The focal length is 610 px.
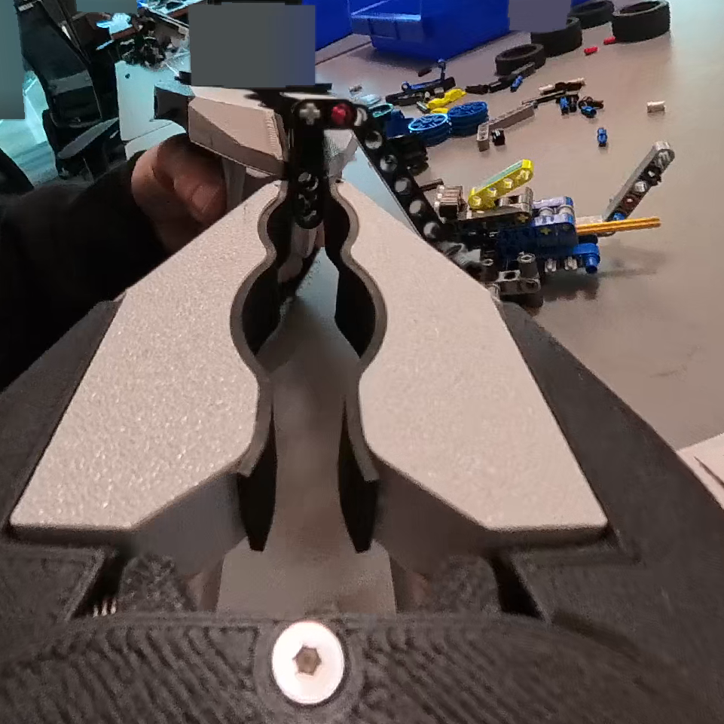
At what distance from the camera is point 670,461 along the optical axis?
7.8cm

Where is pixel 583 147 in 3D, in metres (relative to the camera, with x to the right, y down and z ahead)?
(0.139, -0.139, 0.375)

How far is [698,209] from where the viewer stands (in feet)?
0.960

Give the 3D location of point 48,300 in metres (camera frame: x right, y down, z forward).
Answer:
(-0.165, -0.034, 0.305)

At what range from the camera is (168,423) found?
76 millimetres

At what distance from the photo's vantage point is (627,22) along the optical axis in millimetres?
484

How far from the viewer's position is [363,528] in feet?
0.274

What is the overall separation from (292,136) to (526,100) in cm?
38.1

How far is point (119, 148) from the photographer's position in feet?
5.117

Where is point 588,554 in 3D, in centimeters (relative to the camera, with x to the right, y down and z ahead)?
(2.2, 1.8, 6.9)

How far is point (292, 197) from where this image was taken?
15.0cm

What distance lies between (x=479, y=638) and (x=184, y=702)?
2.4 centimetres

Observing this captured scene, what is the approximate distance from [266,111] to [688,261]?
194mm

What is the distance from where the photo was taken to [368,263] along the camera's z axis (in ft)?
0.336

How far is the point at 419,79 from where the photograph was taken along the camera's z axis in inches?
23.16
